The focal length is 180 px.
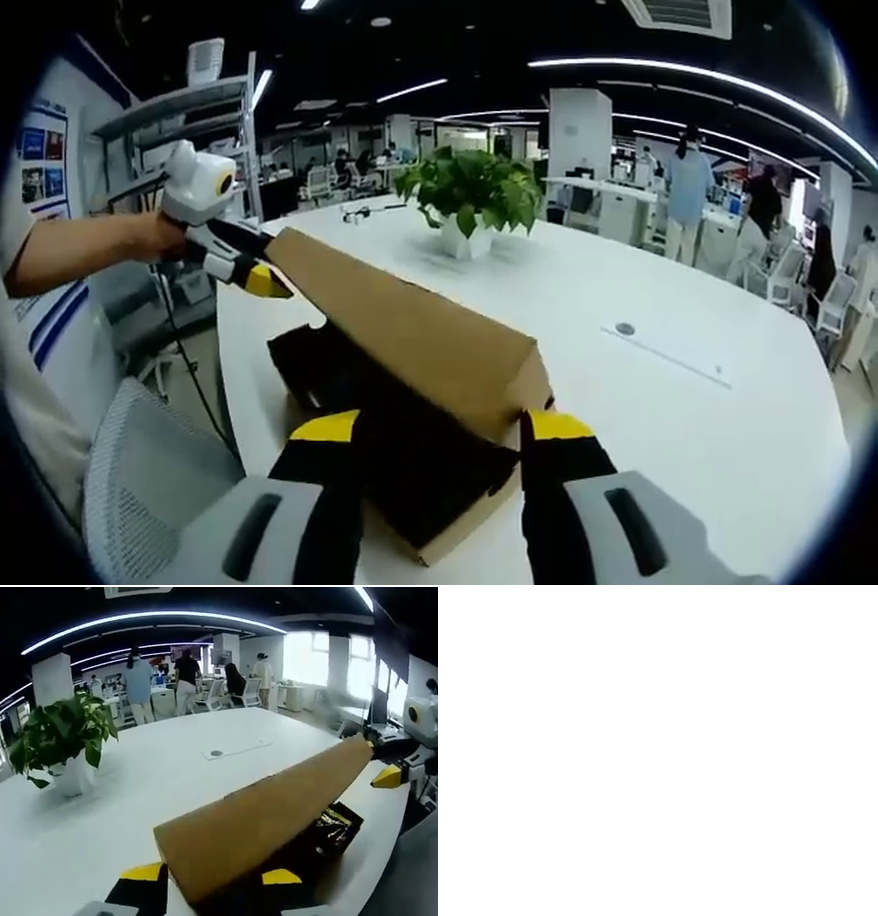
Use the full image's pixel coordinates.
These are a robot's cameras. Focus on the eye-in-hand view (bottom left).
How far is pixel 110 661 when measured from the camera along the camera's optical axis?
5.13 meters

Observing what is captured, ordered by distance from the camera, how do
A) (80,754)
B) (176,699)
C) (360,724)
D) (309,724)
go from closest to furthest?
(80,754) < (360,724) < (176,699) < (309,724)

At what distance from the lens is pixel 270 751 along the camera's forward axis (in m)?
0.65

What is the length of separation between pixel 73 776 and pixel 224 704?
285.8 cm

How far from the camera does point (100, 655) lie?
179.25 inches

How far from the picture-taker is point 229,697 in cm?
312.2

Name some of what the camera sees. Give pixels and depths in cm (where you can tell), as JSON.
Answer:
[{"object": "white table", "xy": [99, 815], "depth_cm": 35.9}, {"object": "brown lid", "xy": [264, 819]}, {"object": "potted green plant", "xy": [64, 741]}, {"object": "small disc", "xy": [216, 753], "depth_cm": 64.1}]

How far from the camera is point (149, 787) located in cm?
46.5

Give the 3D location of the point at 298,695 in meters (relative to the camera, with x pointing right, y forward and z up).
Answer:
(2.044, 4.295, 1.514)

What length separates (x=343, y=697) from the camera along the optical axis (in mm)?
3589

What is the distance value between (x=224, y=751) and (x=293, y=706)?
4372mm

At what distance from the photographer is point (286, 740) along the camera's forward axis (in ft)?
2.49

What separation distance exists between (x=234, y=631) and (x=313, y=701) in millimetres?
3341

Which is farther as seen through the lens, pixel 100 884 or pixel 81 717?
pixel 81 717

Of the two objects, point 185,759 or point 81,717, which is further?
point 185,759

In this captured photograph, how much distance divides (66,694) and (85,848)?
5.62m

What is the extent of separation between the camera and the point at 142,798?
0.42 metres

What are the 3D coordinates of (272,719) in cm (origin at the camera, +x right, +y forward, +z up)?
(32.6, 108.4, 20.7)
